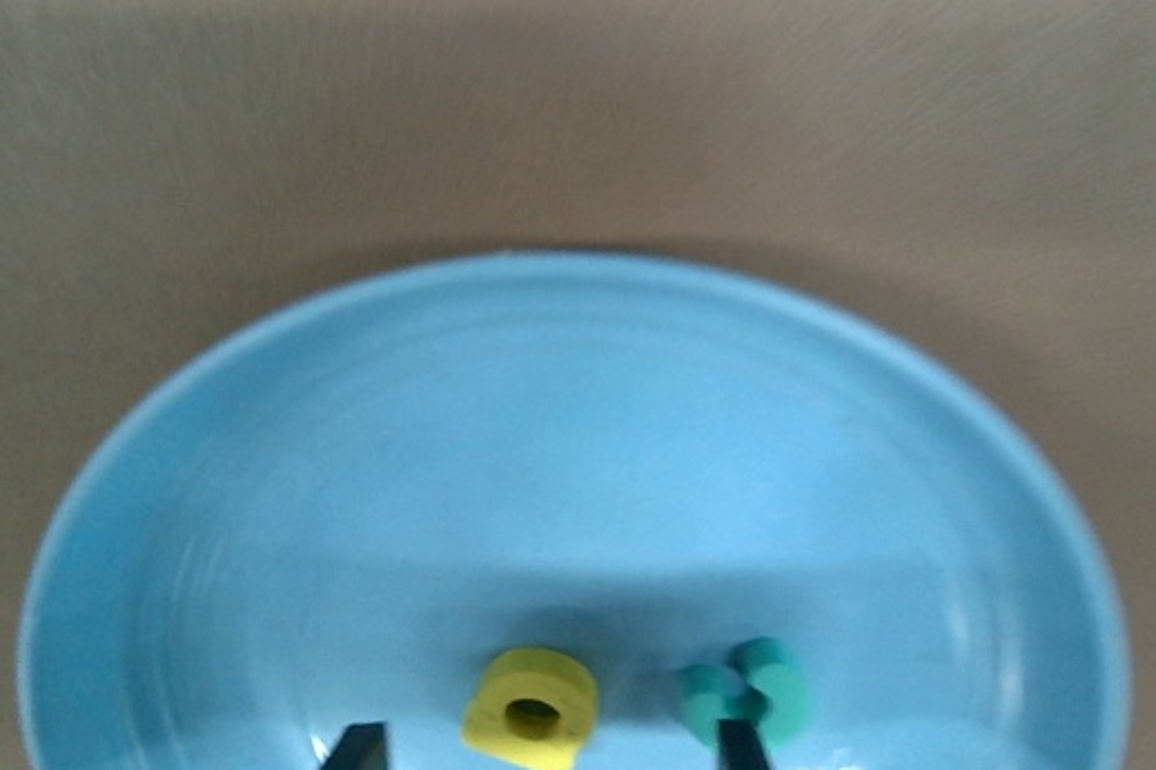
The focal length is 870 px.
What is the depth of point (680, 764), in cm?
18.6
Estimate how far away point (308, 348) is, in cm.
13.6
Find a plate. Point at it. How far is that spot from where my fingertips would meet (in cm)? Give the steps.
Where the fingertips would meet: at (554, 762), depth ≈ 16.4 cm
Plate: at (555, 428), depth ≈ 15.4 cm
Forward = object depth - fingertip depth = 15.4 - 16.4 = -1.0 cm
Right of the fingertips ≈ 0.1 cm
Down from the fingertips ≈ -6.4 cm
Straight-line distance = sqrt(forward^2 + right^2 + down^2) = sqrt((-1.0)^2 + 0.1^2 + (-6.4)^2) = 6.5 cm
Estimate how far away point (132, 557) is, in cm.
15.1
